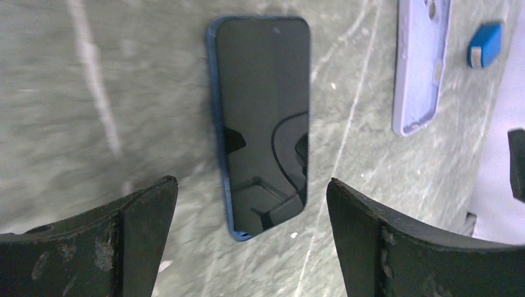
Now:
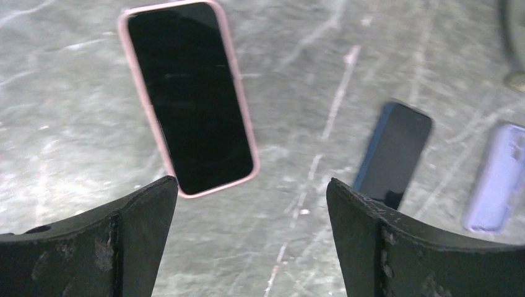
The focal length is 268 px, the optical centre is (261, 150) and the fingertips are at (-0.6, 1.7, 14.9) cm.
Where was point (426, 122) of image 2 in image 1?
[298, 27]
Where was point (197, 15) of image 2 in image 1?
out of view
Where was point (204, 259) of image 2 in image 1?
out of view
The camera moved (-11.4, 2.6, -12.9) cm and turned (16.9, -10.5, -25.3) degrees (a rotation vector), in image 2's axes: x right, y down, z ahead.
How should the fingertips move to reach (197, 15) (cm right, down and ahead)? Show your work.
Match in image 1: out of view, so can't triangulate
Depth: about 20.0 cm
Right of the camera = (x - centre x) * depth / focal length = (197 - 261) * 20.0 / 268 = -4.8 cm
Down from the camera = (y - centre y) * depth / focal length = (15 - 150) * 20.0 / 268 = -10.1 cm
From the fingertips = (right, down, depth) - fingertips = (-4.8, -10.1, 20.0) - (-0.6, 1.7, 14.9) = (-4.2, -11.8, 5.1) cm
Is that point where the fingertips would close? no
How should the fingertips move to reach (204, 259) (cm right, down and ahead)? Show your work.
Match in image 1: out of view, so can't triangulate
Depth: about 25.7 cm
Right of the camera: about -5.5 cm
Down from the camera: about 10.6 cm
From the fingertips = (right, down, depth) - fingertips = (-5.5, 10.6, 25.7) - (-0.6, 1.7, 14.9) = (-4.9, 8.9, 10.8) cm
Is that point where the fingertips would close? no
